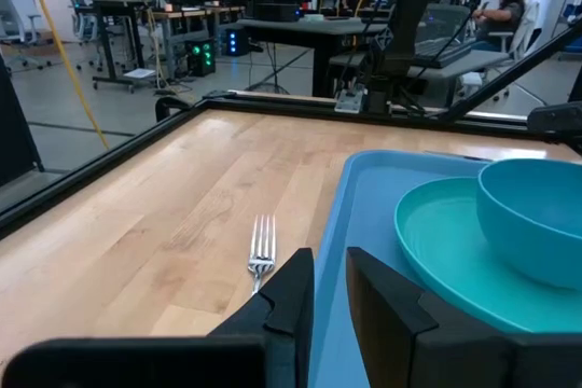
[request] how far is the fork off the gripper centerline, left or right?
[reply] 4.2 cm left.
